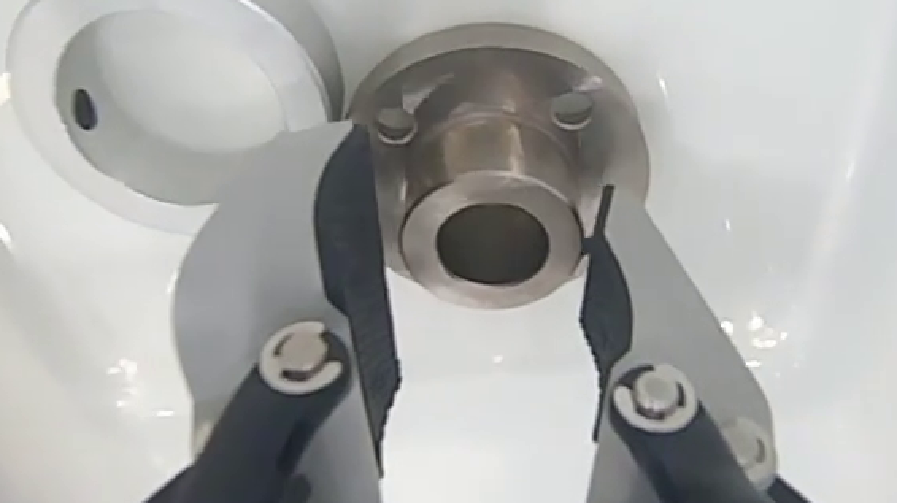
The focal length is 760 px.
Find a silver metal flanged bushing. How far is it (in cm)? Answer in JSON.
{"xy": [500, 132], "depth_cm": 12.0}
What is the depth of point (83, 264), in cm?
16.2
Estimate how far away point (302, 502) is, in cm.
7.8
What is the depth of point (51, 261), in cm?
16.1
